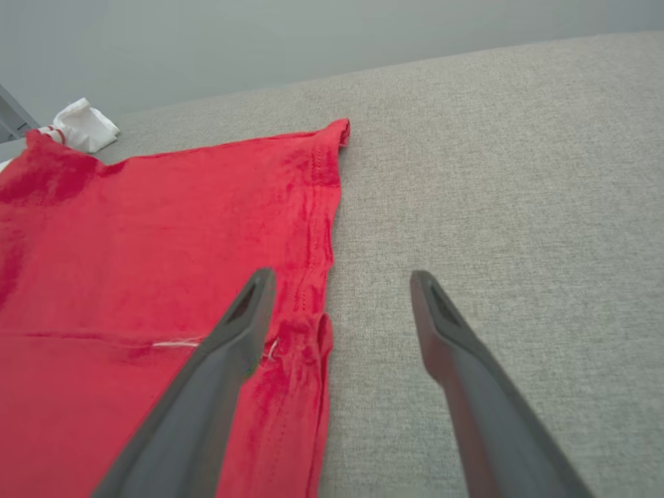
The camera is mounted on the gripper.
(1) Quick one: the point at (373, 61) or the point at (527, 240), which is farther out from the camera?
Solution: The point at (373, 61).
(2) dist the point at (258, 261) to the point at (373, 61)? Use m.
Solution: 0.447m.
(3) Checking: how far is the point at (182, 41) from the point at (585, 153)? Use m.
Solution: 0.572m.
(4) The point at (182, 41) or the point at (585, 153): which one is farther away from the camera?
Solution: The point at (182, 41).
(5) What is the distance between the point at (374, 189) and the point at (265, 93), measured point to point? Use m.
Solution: 0.207m.
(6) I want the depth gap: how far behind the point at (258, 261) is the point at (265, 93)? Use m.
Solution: 0.154m.
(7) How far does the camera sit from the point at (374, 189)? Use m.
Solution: 0.218m.
